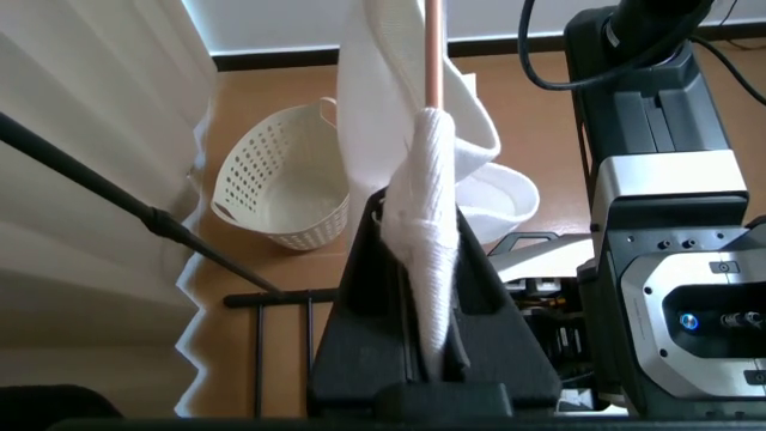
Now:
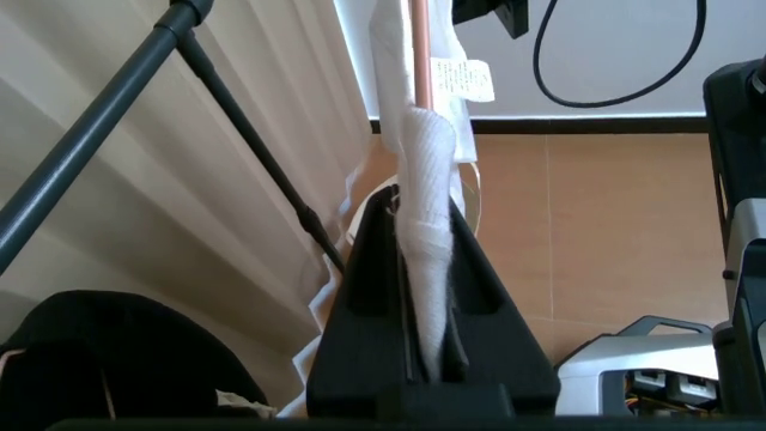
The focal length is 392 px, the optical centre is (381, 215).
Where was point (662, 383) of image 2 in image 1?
[523, 286]
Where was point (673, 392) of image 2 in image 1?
[531, 291]
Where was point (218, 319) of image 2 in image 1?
[63, 344]
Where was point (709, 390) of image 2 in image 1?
[556, 284]
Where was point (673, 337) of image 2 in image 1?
[530, 248]
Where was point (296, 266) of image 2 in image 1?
[154, 248]
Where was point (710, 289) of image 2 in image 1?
[551, 195]
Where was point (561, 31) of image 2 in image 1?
out of view
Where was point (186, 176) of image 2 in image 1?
out of view
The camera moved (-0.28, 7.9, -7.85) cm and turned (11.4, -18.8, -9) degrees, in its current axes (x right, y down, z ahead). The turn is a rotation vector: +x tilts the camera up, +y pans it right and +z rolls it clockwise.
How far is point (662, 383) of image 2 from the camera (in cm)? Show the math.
Match in image 1: (523, 286)
Lens distortion: small
Corrected for the turn = (523, 286) rotated by (-11.4, 18.8, 9) degrees = (688, 436)
Disparity in y = 436 - 383 = 53 px
Pixels from centre = 436 - 215 = 221 px
Depth = (focal length · move down - pixels from centre · move ahead) / disparity = (392 · 7.9 - 221 · (-7.85)) / 53 = (3096.8 - (-1734.85)) / 53 = 4831.65 / 53 = 91.2 cm
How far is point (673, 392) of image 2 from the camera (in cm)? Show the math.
Match in image 1: (531, 291)
Lens distortion: small
Corrected for the turn = (531, 291) rotated by (-11.4, 18.8, 9) degrees = (701, 446)
Disparity in y = 446 - 392 = 54 px
Pixels from centre = 446 - 215 = 231 px
Depth = (focal length · move down - pixels from centre · move ahead) / disparity = (392 · 7.9 - 231 · (-7.85)) / 54 = (3096.8 - (-1813.35)) / 54 = 4910.15 / 54 = 90.9 cm
